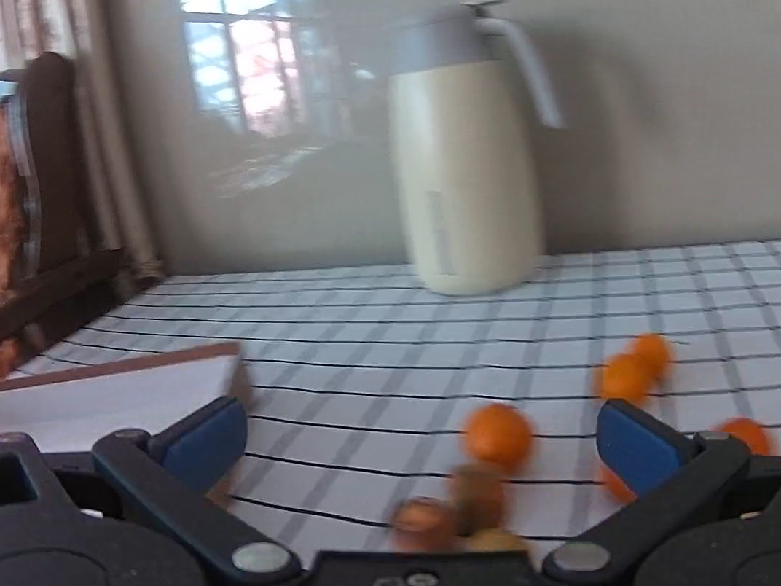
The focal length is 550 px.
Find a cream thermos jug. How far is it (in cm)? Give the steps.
Position in the image: (471, 208)
Edges: (466, 5), (491, 291)
Size in the image = √((491 − 466)² + (291 − 5)²) = 287 px
Physical size ≈ 27.0 cm
Depth = focal length × physical size / size in the image = 550 × 27.0 / 287 = 51.7 cm
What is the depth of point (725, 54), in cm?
48.9
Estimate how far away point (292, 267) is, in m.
0.75
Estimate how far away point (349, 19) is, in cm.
61.0
